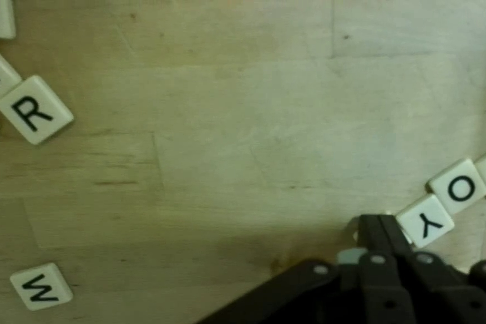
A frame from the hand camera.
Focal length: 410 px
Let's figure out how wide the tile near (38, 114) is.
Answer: 2 centimeters
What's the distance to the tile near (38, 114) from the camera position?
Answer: 14 centimeters
